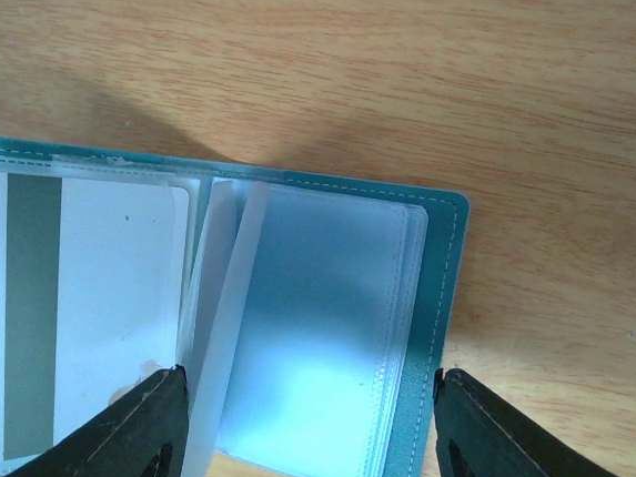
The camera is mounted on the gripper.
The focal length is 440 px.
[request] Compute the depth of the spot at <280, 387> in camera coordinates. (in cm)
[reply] ~12.9 cm.
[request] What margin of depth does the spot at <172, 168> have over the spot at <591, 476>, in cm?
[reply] ~8.2 cm.
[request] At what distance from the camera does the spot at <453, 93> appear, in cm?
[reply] ~13.2 cm.
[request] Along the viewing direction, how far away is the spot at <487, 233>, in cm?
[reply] ~13.5 cm.
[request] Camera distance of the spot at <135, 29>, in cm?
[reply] ~15.0 cm.
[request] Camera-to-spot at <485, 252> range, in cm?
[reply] ~13.6 cm.
